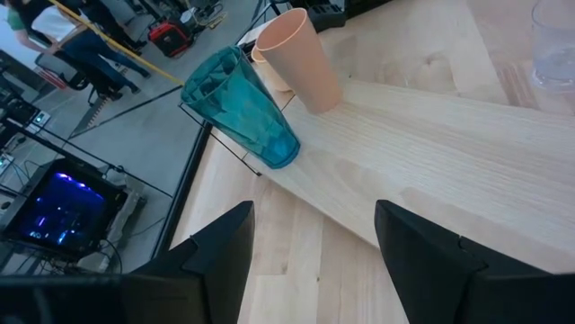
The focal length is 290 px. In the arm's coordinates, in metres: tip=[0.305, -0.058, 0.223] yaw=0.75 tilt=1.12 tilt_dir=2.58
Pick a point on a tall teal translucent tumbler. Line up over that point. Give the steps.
Tall teal translucent tumbler: pixel (226, 94)
Spot straight below the gripper: (409, 319)
Offset right in the picture ≈ -0.110 m
Offset up in the picture ≈ 0.197 m
Picture right, in the arm's axes = (cos(yaw), sin(yaw)) = (cos(0.75), sin(0.75)) = (0.732, 0.682)
Picture up, in the arm's axes = (-sin(yaw), cos(yaw)) = (-0.682, 0.732)
Move = offset right × picture right + offset up × picture up = -0.110 × (0.732, 0.682) + 0.197 × (-0.682, 0.732) = (-0.215, 0.069) m
Target = tip + move = (0.305, -0.058) + (-0.215, 0.069) = (0.090, 0.011) m
Distance to move = √((-0.215)² + 0.069²) = 0.226 m
Lined up already (within 0.02 m)? 0.226 ≥ 0.02, so no
